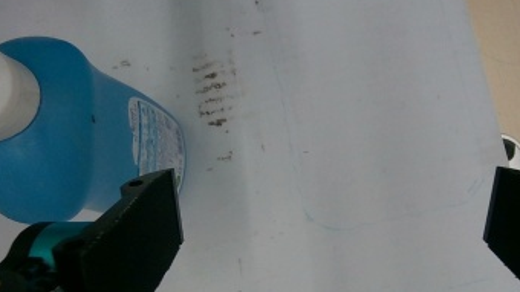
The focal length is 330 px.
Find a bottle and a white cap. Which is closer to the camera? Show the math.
Bottle: pixel (72, 133), depth: about 13.8 cm
White cap: pixel (5, 83), depth: about 11.3 cm
Depths: 11.3 < 13.8
Closer: white cap
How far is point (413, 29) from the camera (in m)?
0.33
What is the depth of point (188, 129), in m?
0.30
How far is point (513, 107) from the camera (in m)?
0.35
